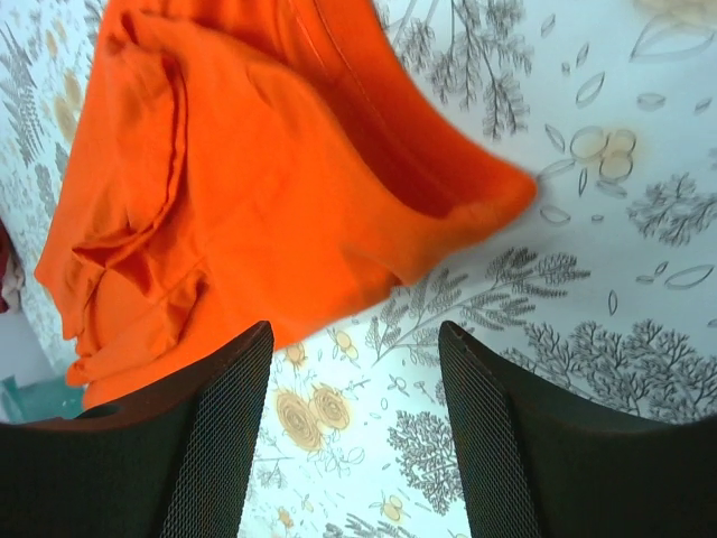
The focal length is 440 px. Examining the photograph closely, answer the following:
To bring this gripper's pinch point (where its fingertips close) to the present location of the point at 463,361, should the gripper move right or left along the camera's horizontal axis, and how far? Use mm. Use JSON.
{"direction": "right", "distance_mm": 29}

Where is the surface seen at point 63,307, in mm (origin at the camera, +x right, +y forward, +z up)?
(-373, 550, -43)

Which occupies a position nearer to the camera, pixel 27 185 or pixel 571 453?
pixel 571 453

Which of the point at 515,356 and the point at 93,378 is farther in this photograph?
the point at 93,378

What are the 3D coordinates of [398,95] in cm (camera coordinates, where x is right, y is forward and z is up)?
(1.4, 15.3, 6.2)

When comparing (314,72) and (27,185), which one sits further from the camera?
(27,185)

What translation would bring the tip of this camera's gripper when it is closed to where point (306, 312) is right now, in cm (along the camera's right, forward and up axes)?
(-2.3, 5.6, 0.1)

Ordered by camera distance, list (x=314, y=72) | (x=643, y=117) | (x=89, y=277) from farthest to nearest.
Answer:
(x=89, y=277), (x=314, y=72), (x=643, y=117)

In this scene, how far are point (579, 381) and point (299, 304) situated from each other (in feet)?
0.393

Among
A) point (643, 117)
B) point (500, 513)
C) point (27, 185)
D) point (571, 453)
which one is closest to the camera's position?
point (571, 453)

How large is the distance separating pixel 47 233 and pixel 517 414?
554 millimetres

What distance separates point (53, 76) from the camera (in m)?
0.351

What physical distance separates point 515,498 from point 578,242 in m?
0.085

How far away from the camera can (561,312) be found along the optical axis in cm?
14.4

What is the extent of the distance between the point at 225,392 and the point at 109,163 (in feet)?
0.955

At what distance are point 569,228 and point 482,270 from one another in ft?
0.112

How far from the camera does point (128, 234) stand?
0.272m

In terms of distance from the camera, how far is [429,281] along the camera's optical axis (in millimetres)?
175

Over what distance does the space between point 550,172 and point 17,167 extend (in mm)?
596

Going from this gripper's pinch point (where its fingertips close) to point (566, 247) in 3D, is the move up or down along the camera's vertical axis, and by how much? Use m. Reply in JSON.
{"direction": "up", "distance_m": 0.027}

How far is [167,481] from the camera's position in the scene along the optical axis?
2.70 inches

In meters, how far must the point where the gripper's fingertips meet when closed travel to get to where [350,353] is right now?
0.076

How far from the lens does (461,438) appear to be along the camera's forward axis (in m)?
0.117

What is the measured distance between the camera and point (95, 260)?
263 mm

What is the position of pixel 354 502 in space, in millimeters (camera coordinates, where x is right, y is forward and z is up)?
(-3, 268, -140)

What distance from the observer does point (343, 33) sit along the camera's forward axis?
0.506 feet

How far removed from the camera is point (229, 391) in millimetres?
99
